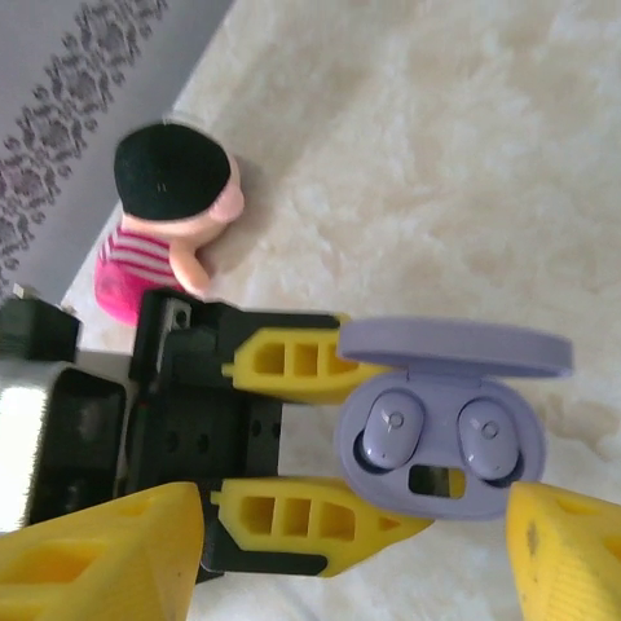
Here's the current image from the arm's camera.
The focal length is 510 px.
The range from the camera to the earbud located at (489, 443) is 13cm.
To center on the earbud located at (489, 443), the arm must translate right.
